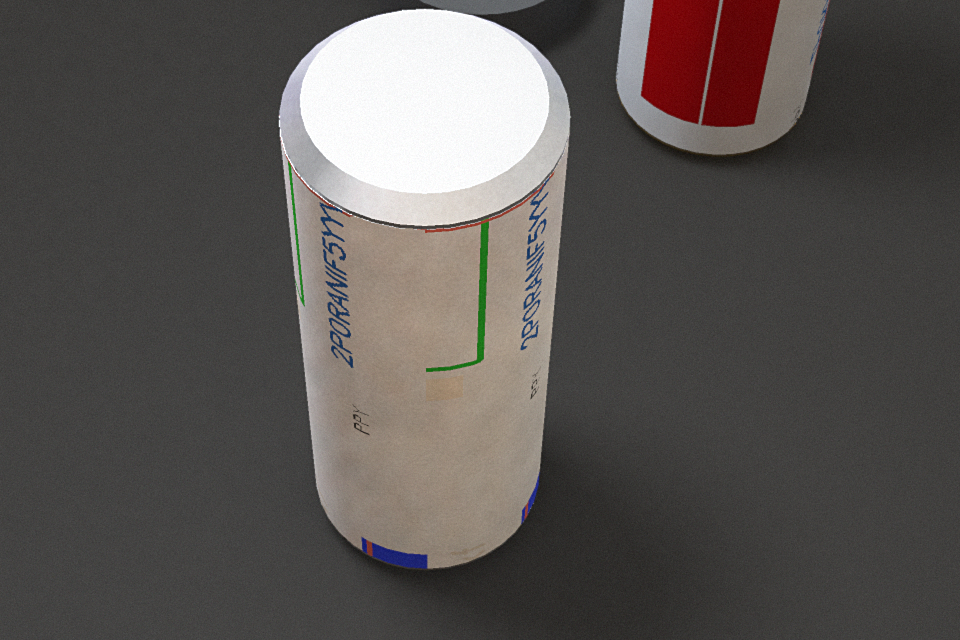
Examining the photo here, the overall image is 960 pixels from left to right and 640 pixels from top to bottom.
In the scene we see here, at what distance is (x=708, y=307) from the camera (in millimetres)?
469

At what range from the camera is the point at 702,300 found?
47.1 centimetres

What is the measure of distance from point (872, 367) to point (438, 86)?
6.92 inches

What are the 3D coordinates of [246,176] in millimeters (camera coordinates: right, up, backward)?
(-63, 39, -492)

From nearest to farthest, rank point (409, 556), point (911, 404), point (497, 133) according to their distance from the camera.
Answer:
point (497, 133) < point (409, 556) < point (911, 404)

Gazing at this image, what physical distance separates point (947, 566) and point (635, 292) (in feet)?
0.34

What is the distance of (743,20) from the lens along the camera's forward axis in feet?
1.49

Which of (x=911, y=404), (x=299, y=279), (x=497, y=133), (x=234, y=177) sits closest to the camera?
(x=497, y=133)

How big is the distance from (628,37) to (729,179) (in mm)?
48

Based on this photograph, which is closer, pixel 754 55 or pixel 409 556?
pixel 409 556

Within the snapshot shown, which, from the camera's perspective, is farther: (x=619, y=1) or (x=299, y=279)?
(x=619, y=1)

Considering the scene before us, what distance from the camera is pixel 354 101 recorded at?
328 mm

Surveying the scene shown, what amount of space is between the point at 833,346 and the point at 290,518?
0.473ft

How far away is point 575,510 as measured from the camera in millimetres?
433

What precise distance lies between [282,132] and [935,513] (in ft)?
0.64

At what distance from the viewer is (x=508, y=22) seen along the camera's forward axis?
1.665 feet

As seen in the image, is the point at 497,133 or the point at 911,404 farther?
the point at 911,404

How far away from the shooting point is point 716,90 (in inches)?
18.64

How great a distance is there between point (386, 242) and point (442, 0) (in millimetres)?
199

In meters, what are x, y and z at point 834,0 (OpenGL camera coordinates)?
(0.104, 0.094, -0.536)

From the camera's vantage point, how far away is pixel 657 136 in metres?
0.50

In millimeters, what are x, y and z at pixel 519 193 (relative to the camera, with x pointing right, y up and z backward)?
(7, 22, -321)

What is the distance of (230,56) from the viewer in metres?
0.52
